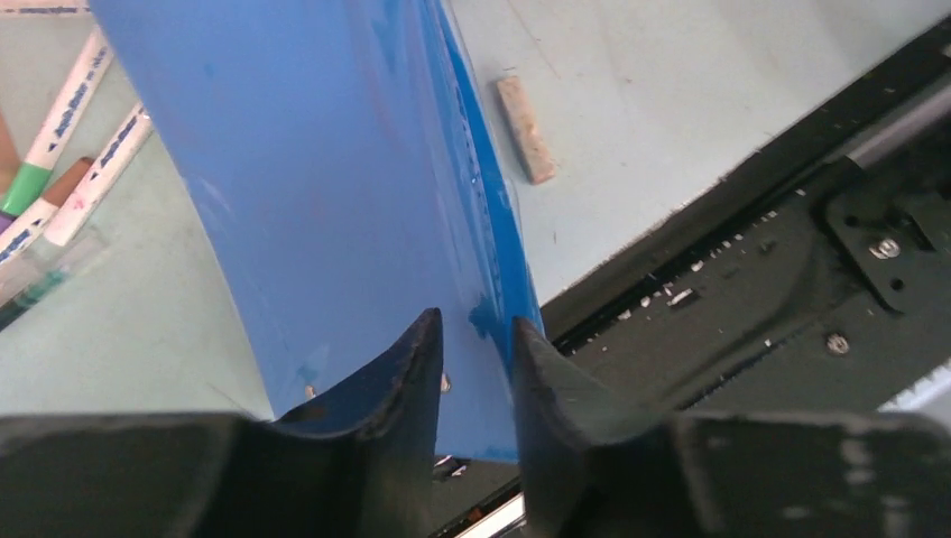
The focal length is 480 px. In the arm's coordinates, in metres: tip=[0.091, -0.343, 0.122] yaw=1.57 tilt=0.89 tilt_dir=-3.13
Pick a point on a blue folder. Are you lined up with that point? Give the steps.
Blue folder: pixel (312, 95)
Going straight down, the gripper lands at: (478, 304)
Offset right in the image ≈ -0.086 m
Offset up in the image ≈ 0.109 m
Image right, in the arm's axes = (cos(yaw), sin(yaw)) = (cos(1.57), sin(1.57)) = (0.001, 1.000)
Image up, in the arm's axes = (-sin(yaw), cos(yaw)) = (-1.000, 0.001)
Move = offset right * image right + offset up * image up = -0.086 * (0.001, 1.000) + 0.109 * (-1.000, 0.001) = (-0.109, -0.086) m
New position = tip + move = (0.091, -0.343) + (-0.109, -0.086) = (-0.018, -0.429) m
Length of the move = sqrt((-0.109)^2 + (-0.086)^2) = 0.139 m
Lined up (within 0.02 m)? 0.139 >= 0.02, so no
